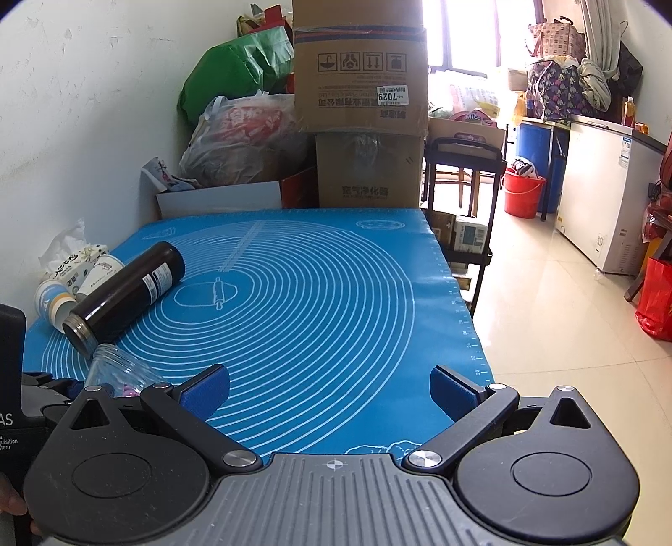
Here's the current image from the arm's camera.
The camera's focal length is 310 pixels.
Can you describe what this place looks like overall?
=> A table covered with a blue mat printed with white concentric circles stands against a white wall, with a dark bottle, cups and tissues on its left side and cardboard boxes and bags piled at the far end. Beyond it is a bright, cluttered room with a pale tiled floor, a dark rack, a white chest-like appliance and red containers. The dark jaws of a gripper fill the bottom of the view.
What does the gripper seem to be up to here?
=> Possibly handling or tidying tabletop items
Roughly how much farther back than the point at (481, 355) is the point at (217, 252)?
=> Roughly 8.9 inches
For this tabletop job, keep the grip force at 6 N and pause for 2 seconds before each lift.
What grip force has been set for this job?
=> 6 N
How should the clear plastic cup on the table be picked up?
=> Grip it gently around its sides so the thin plastic doesn't get crushed.
